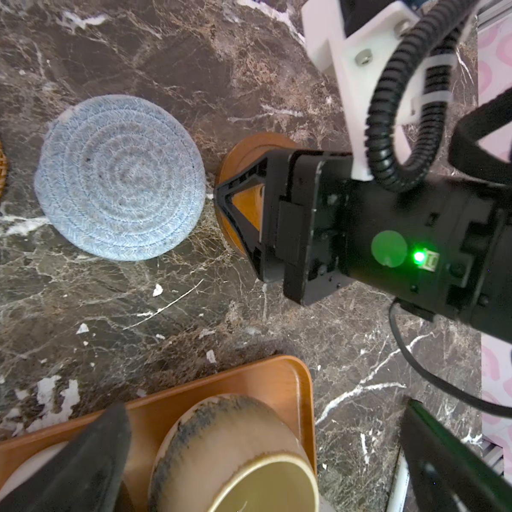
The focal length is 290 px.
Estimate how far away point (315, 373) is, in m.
0.296
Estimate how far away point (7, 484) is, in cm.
16.8
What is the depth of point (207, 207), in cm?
23.5
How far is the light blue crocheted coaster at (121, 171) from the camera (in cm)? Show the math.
Real size ≈ 10.6 cm
Opposite edges: (102, 256), (142, 99)
Size in the image = √((142 − 102)² + (256 − 99)²) = 162 px
Depth = focal length × real size / size in the image = 290 × 10.6 / 162 = 19.0 cm
